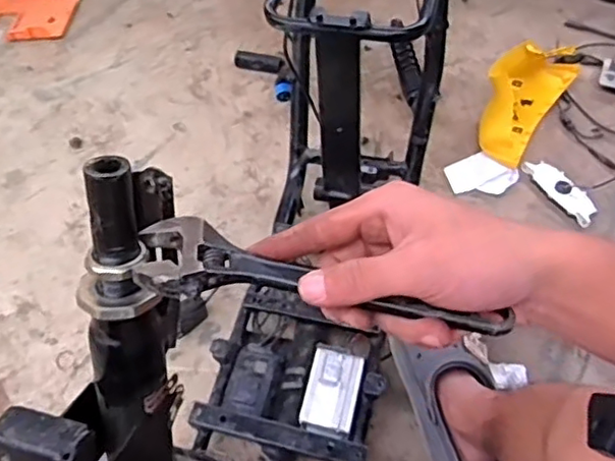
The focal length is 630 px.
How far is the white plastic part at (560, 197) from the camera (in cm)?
111.4
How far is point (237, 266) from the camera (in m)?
0.31
